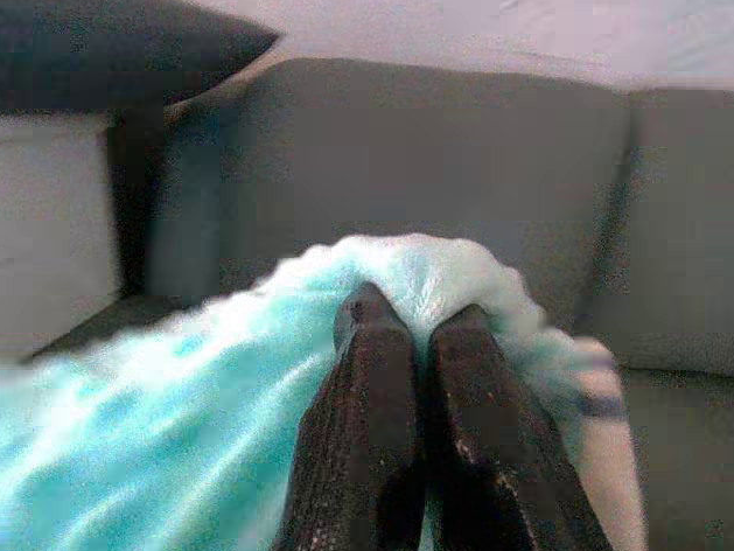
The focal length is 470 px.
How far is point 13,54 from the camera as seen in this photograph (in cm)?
43.3

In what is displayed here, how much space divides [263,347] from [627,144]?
0.543 m

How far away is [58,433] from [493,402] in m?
0.091

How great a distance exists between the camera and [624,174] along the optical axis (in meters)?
0.520

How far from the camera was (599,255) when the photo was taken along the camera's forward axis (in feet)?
1.731

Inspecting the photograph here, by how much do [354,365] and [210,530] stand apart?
1.72 inches

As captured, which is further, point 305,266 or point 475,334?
point 305,266

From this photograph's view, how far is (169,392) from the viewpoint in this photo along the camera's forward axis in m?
0.102

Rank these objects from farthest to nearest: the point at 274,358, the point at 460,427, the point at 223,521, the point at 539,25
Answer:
the point at 539,25
the point at 274,358
the point at 223,521
the point at 460,427

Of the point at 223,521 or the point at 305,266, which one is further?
the point at 305,266

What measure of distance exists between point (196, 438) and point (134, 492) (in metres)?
0.014

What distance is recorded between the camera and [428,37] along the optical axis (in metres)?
0.659

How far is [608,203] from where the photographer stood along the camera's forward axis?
521 mm

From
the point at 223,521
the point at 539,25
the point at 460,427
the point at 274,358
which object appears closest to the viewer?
the point at 460,427

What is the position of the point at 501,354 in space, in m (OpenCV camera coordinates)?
(0.021, 0.012, 0.073)

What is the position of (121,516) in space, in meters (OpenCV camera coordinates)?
(-0.045, 0.044, 0.087)

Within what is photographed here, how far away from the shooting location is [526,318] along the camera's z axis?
104mm

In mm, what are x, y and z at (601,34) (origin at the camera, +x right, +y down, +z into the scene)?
(311, -319, 619)

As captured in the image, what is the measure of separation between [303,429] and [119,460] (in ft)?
0.170

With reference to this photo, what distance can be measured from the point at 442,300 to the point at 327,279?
0.033m

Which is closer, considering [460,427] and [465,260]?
[460,427]

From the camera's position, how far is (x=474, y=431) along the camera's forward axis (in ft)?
0.199

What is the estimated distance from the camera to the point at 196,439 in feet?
0.309
